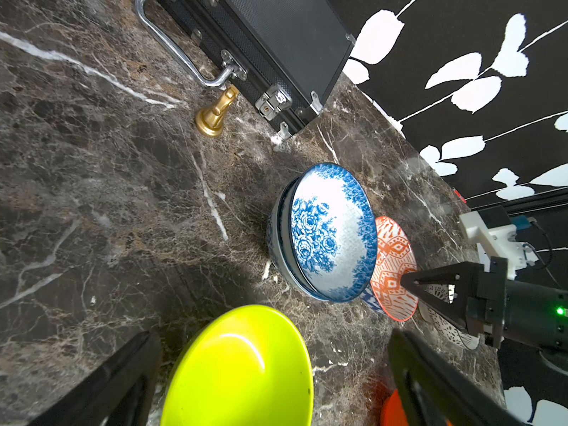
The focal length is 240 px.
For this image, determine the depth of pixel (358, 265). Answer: I'd say 25.0 cm.
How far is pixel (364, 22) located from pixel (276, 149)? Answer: That's roughly 31.7 cm.
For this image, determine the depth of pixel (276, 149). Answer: About 30.2 cm from the camera.
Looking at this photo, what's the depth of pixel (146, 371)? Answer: About 8.3 cm from the camera.
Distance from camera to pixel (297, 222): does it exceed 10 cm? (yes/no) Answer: Yes.
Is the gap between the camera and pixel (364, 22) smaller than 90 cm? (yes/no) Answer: Yes.
